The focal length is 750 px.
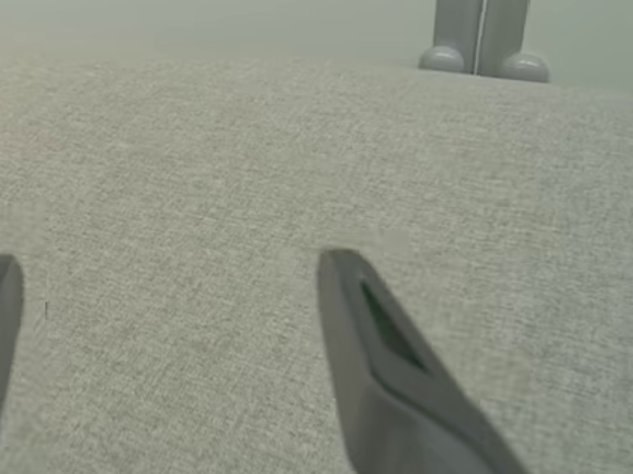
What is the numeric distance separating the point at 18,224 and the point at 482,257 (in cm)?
16.3

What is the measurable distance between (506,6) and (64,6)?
17.68 inches

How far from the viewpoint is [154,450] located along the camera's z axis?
0.633 feet

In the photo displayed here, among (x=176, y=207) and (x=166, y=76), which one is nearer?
(x=176, y=207)

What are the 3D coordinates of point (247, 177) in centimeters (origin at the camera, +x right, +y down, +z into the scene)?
(-2.7, -2.3, 29.0)

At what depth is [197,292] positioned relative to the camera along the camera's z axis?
0.782 ft

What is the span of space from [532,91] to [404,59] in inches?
13.16

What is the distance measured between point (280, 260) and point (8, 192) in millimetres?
119

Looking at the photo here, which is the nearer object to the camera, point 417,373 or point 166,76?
point 417,373

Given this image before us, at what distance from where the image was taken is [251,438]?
197 millimetres

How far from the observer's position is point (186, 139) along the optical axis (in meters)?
0.314

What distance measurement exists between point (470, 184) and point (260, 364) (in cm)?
11.5

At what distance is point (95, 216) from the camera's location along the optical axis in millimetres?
270

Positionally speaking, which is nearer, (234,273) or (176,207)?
(234,273)

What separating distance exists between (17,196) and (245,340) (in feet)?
0.401

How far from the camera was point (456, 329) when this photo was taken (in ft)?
0.748

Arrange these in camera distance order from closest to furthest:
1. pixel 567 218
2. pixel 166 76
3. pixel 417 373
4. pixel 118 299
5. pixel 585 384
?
pixel 417 373 < pixel 585 384 < pixel 118 299 < pixel 567 218 < pixel 166 76

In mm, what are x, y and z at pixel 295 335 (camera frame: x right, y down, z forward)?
(-7, 29, 224)

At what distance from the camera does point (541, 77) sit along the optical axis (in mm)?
664

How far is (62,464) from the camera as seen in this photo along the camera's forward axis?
18.9 cm

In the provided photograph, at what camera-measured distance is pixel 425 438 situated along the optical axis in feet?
0.272

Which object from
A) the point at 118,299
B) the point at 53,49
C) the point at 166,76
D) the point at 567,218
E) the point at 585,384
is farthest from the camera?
the point at 53,49

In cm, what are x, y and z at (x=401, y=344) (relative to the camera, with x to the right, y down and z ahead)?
(1.0, 1.3, 9.6)
